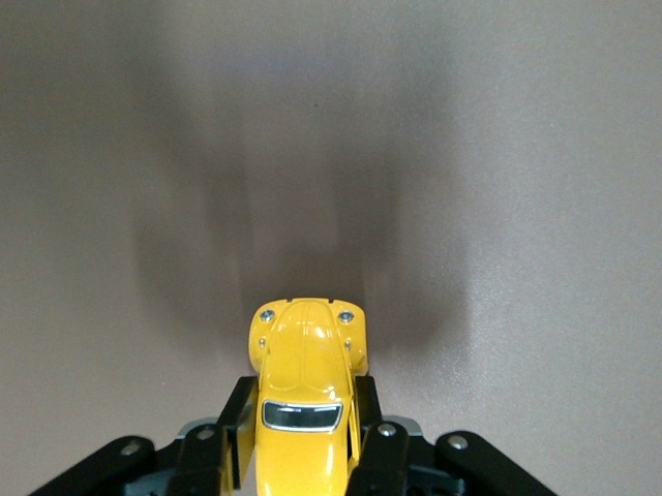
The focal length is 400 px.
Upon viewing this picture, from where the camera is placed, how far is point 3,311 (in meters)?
0.187

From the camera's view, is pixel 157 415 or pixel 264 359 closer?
pixel 264 359

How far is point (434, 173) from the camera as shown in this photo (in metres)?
0.154

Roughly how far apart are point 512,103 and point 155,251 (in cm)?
15.6

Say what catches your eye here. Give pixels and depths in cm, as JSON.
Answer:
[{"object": "car", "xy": [305, 398], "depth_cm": 13.9}]

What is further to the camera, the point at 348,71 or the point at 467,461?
the point at 348,71

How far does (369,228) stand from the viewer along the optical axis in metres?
0.160

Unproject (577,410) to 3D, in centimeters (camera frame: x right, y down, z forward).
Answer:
(9.7, 6.4, 15.8)

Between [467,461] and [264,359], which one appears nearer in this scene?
[467,461]

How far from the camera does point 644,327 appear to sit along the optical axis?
0.151 metres

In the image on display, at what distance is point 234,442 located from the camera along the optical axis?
12.1 cm

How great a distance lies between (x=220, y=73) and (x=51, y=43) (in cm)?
7.6

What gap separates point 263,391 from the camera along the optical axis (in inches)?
5.59

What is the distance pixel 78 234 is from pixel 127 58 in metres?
0.079

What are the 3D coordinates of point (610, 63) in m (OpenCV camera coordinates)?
(0.099, -0.066, 0.141)

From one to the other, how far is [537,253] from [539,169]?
1.25 inches

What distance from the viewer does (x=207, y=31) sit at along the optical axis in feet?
0.520

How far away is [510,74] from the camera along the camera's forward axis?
0.480 ft
